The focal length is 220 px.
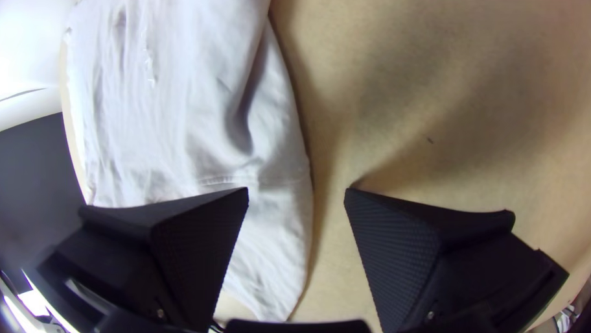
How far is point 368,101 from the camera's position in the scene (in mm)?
98

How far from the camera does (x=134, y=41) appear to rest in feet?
0.476

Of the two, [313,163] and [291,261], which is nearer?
[313,163]

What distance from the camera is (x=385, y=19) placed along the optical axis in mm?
79

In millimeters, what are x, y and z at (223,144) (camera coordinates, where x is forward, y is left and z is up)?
(130, 44, 13)

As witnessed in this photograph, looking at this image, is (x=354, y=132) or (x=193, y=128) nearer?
(x=354, y=132)

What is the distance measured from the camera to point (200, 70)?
0.119 m

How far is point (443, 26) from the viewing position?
69 mm

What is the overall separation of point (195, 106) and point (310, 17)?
0.091 meters

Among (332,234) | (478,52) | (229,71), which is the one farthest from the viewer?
(332,234)

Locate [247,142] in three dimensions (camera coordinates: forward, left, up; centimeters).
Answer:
(12.4, 2.7, 1.3)

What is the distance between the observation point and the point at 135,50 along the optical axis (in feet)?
0.483

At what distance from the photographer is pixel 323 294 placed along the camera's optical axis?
159 mm

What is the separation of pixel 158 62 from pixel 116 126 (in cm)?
13.2

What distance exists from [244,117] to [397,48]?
8.8 cm

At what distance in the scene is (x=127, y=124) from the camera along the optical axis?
0.188 m

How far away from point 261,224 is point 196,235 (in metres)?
0.079

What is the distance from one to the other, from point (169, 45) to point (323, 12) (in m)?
0.117

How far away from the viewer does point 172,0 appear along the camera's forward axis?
4.49 inches

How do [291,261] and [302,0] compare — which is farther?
[291,261]

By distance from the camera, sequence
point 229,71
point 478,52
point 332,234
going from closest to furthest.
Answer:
point 478,52 < point 229,71 < point 332,234

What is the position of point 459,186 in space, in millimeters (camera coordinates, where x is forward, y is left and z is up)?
(94, -85, -14)

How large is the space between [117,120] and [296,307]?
279mm
